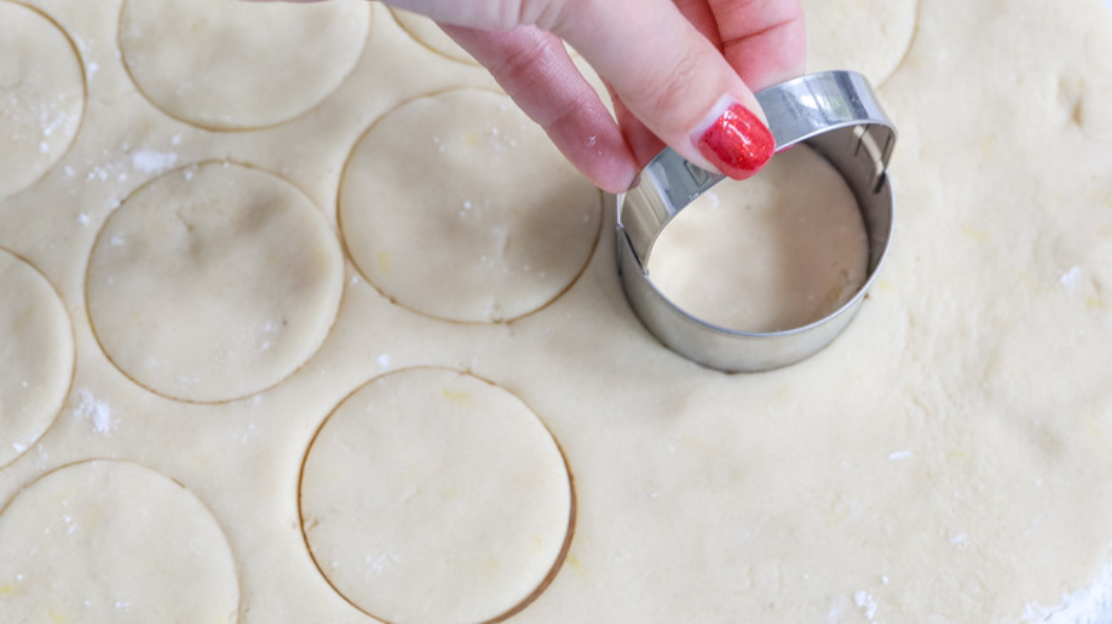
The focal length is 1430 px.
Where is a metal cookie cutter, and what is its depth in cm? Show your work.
Location: (680, 183)
Edge pixels: (657, 336), (874, 97)
Span in the image = √((874 − 657)² + (336 − 97)²) = 323 px
True span ≈ 6.7 cm
Distance = focal length × true span / span in the image = 1430 × 6.7 / 323 = 29.7 cm
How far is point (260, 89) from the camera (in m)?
0.326
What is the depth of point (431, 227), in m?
0.316
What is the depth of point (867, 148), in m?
0.310
